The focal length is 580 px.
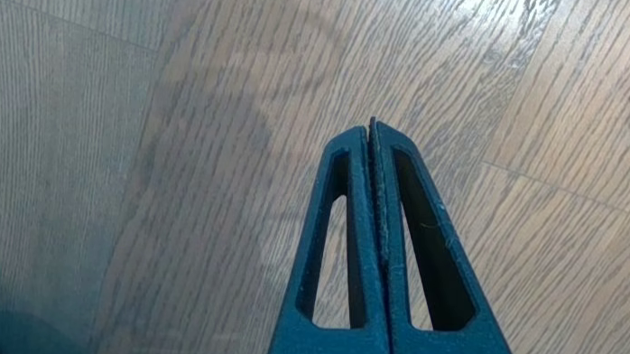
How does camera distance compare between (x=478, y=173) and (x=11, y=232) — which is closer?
(x=478, y=173)

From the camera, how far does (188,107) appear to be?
0.432m

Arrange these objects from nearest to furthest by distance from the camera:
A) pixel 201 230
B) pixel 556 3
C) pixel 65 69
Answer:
pixel 556 3
pixel 65 69
pixel 201 230

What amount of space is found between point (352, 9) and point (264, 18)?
0.061 metres

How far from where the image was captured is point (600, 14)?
39.3cm

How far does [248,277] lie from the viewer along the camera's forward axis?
1.579 feet

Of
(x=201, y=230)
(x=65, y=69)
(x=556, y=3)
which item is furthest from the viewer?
(x=201, y=230)

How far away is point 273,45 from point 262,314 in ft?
0.738

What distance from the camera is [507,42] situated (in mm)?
402

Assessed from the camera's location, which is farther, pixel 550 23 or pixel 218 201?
pixel 218 201

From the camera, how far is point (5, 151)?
17.86 inches

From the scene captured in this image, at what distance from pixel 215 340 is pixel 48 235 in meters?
0.165

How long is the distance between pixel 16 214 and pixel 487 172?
0.377 meters

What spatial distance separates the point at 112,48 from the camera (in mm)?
419

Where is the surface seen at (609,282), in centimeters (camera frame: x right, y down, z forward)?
(23.9, 8.6, 46.8)

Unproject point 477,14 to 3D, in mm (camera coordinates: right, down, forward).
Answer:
(112, -111, 396)

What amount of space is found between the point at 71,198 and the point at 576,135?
1.287 feet

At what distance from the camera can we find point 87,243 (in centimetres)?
48.0

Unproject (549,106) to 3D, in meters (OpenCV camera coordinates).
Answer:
(0.169, -0.051, 0.417)

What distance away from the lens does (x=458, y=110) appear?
42.1 centimetres

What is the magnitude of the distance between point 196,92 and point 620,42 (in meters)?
0.304

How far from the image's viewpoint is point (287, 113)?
0.429 meters
